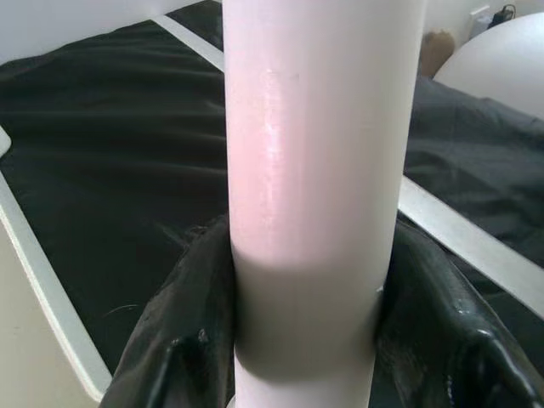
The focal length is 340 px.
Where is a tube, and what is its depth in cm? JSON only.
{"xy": [320, 71], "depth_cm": 5.5}
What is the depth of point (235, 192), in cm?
6.7
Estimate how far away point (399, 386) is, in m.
0.06
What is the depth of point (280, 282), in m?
0.06
